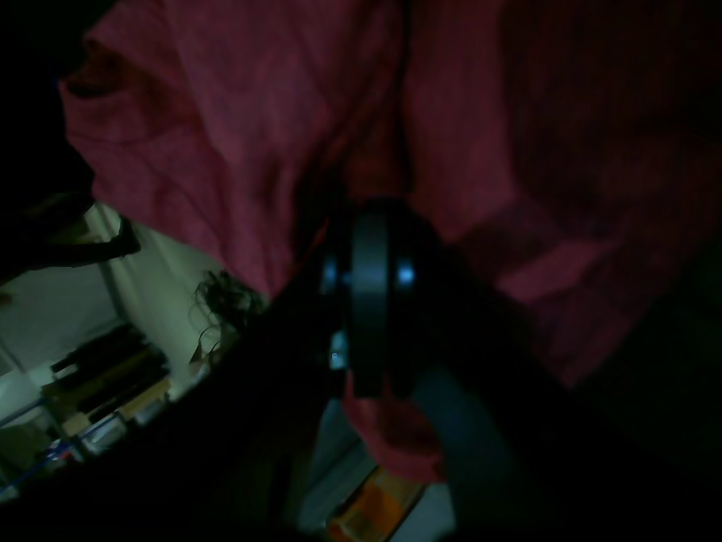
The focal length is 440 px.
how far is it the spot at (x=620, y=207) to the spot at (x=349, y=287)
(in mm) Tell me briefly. Estimated: 56 mm.
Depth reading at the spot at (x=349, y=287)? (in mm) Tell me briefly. The spot at (x=349, y=287) sits about 88 mm away.
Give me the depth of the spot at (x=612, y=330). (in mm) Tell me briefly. About 98 mm.
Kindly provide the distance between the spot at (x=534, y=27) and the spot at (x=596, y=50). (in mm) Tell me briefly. Somewhere around 12 mm.
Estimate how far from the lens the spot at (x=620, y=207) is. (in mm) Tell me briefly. Roughly 84 mm.
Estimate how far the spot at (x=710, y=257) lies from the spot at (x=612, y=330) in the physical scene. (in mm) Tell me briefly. Somewhere around 24 mm.
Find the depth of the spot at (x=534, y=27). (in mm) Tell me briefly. Roughly 77 mm.
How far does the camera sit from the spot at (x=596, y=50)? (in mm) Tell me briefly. 75 mm from the camera.
